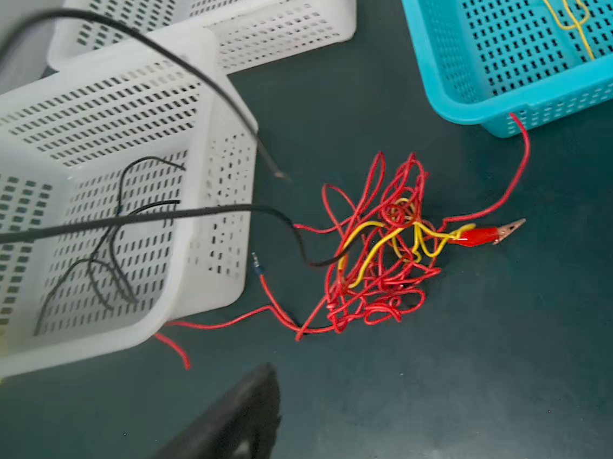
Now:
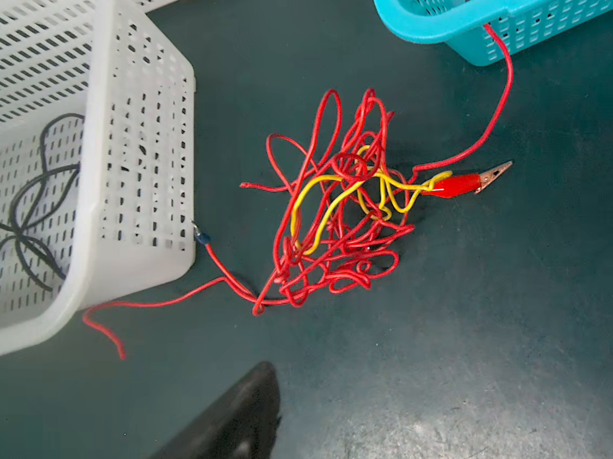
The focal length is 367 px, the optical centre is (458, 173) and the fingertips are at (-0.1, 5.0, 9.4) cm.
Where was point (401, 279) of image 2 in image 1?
[426, 315]
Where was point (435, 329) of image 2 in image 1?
[454, 363]
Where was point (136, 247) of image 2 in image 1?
[207, 273]
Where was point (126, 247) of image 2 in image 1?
[200, 272]
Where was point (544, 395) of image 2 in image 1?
[549, 429]
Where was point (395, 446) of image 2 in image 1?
out of view
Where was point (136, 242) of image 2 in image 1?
[207, 269]
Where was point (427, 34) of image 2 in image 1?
[466, 118]
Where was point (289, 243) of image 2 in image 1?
[337, 276]
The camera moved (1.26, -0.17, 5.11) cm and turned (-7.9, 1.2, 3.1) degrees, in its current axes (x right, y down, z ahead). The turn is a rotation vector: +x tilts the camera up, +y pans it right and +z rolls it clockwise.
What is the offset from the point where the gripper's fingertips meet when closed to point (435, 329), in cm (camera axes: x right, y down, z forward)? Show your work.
In image 1: (454, 363)
Lens distortion: small, but non-square pixels can throw off triangulation
Depth ≈ 25.1 cm
Right of the camera ≈ -1.6 cm
Down from the camera ≈ 10.1 cm
Offset = (right, down, depth) − fingertips = (-1.6, 10.1, 25.1) − (-0.1, 5.0, 9.4) = (-1.5, 5.1, 15.7) cm
Would closing now pinch that exact spot? no
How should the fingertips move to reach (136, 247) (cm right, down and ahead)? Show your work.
In image 1: (207, 273)
Lens distortion: small
Corrected for the turn = (207, 273) rotated by (7.9, -1.2, -3.1) degrees = (208, 235)
Disparity in x = 208 − 136 = 72 px
Pixels from centre = 208 − 458 = -250 px
Depth = (focal length × move right − pixels from centre × move ahead) ÷ disparity = (367 × 1.26 − (-250) × 5.11) ÷ 72 = (462.42 − (-1277.5)) ÷ 72 = 1739.92 ÷ 72 = 24.2 cm
Right of the camera ≈ -21.4 cm
Down from the camera ≈ 4.6 cm
Offset = (right, down, depth) − fingertips = (-21.4, 4.6, 24.2) − (-0.1, 5.0, 9.4) = (-21.3, -0.4, 14.8) cm
Would closing now pinch that exact spot? no
